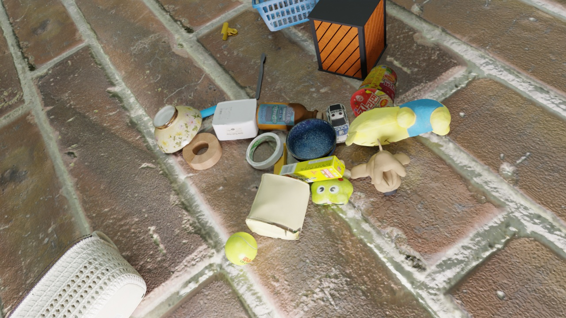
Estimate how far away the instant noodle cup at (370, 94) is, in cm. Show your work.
Endpoints: (390, 67), (355, 116)
Physical size ≈ 13.9 cm
Size in the image = √((390 - 355)² + (116 - 67)²) = 60 px
Focal length ≈ 410 px
Depth = focal length × physical size / size in the image = 410 × 13.9 / 60 = 95.0 cm
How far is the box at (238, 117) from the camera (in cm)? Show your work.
Endpoints: (212, 121), (256, 121)
Physical size ≈ 11.3 cm
Size in the image = 256 - 212 = 44 px
Depth = focal length × physical size / size in the image = 410 × 11.3 / 44 = 105.3 cm
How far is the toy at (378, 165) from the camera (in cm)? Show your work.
Endpoints: (351, 168), (394, 192)
Physical size ≈ 10.0 cm
Size in the image = √((394 - 351)² + (192 - 168)²) = 49 px
Depth = focal length × physical size / size in the image = 410 × 10.0 / 49 = 83.7 cm
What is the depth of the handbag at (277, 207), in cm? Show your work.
Endpoints: (286, 176), (270, 237)
Physical size ≈ 13.1 cm
Size in the image = √((286 - 270)² + (237 - 176)²) = 63 px
Depth = focal length × physical size / size in the image = 410 × 13.1 / 63 = 85.3 cm
